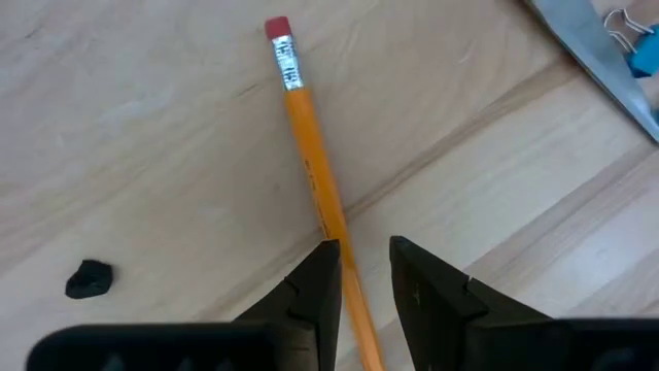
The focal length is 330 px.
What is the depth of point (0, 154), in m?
0.095
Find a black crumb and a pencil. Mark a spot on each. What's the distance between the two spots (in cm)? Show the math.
Black crumb: pixel (89, 278), depth ≈ 10.6 cm
Pencil: pixel (314, 186), depth ≈ 10.6 cm
Gap across the image ≈ 7.9 cm
Depth gap = 10.6 - 10.6 = 0.0 cm
Distance = sqrt(gap across the image^2 + depth gap^2) = sqrt(7.9^2 + 0.0^2) = 7.9 cm
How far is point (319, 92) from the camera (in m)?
0.104
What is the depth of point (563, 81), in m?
0.114
